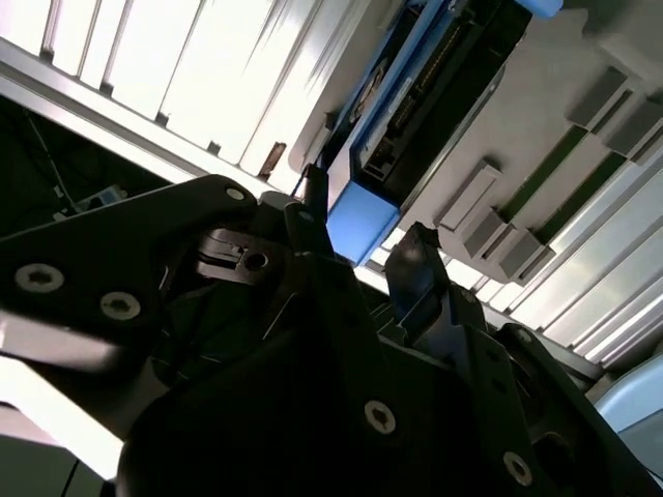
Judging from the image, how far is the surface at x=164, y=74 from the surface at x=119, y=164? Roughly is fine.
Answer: Just about 100 cm.
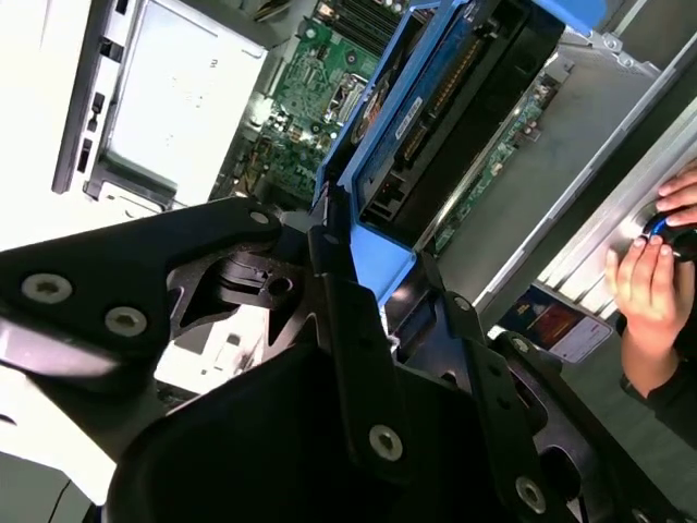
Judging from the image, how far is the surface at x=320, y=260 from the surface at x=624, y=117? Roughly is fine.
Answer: Just about 31 cm.
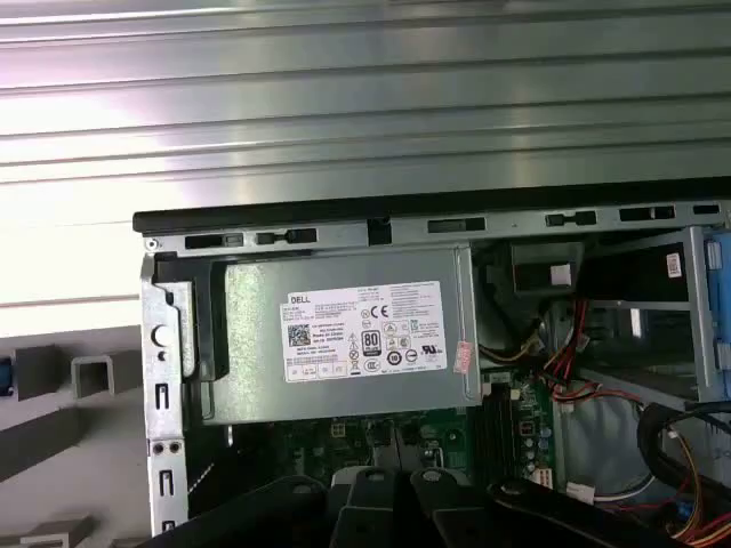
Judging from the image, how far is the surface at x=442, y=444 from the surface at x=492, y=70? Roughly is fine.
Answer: Just about 31 cm.
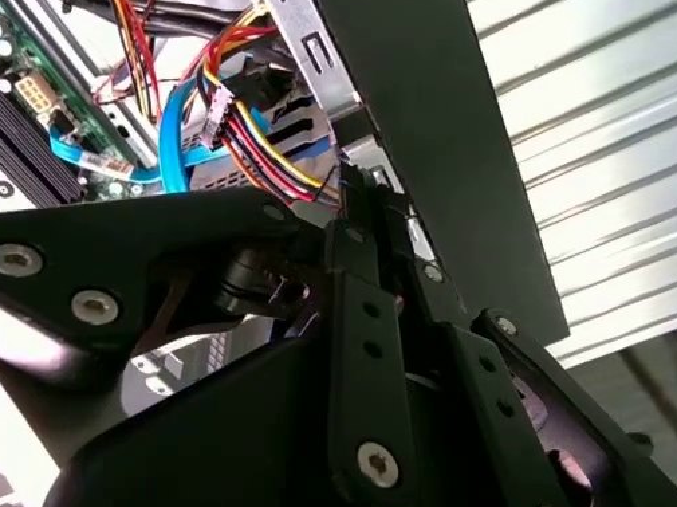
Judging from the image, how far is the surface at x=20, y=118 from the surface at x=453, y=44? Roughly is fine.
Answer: Just about 27 cm.
